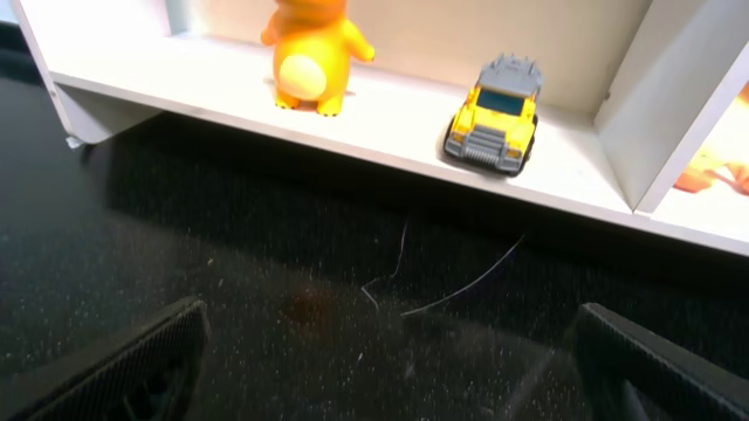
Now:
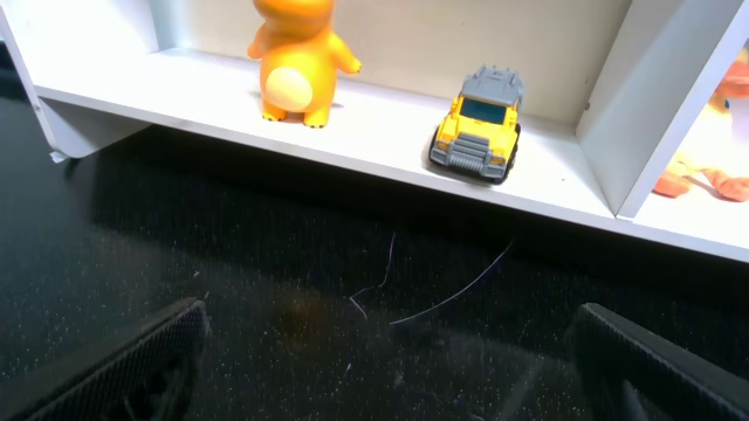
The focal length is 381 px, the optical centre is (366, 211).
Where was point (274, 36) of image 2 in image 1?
[288, 23]
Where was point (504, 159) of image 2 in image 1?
[521, 152]
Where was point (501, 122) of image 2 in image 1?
[519, 113]
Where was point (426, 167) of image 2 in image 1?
[440, 159]
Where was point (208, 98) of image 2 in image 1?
[221, 85]
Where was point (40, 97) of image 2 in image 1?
[56, 83]
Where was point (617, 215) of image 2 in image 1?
[635, 211]
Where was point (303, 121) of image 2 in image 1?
[316, 109]
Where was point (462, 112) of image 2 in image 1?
[479, 103]
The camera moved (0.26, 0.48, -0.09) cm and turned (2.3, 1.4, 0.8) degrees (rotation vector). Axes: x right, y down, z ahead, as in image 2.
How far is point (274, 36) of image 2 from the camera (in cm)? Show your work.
Same point in image 1: (288, 23)
Lens distortion: small
Without the rotation = (288, 23) rotated by (-2.3, -1.4, -0.8) degrees = (277, 42)
Disparity in y = 42 - 36 = 6 px, too small to triangulate
Depth by eye ≈ 30.7 cm
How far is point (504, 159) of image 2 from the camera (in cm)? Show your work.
Same point in image 1: (521, 152)
Lens distortion: small
Without the rotation = (521, 152) rotated by (-2.3, -1.4, -0.8) degrees = (509, 166)
Disparity in y = 166 - 159 = 7 px, too small to triangulate
Depth by eye ≈ 26.8 cm
